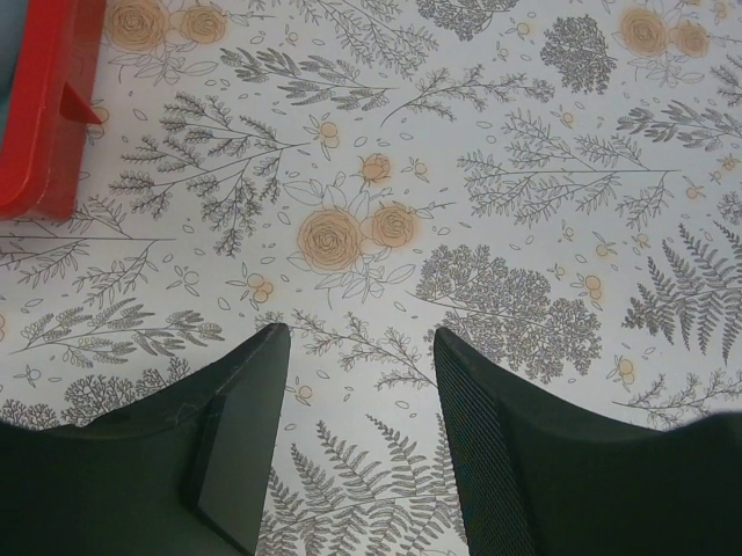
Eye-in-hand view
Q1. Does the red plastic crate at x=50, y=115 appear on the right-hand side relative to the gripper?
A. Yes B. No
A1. B

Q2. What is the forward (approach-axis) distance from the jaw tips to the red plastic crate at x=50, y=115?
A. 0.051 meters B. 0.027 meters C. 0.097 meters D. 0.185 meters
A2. C

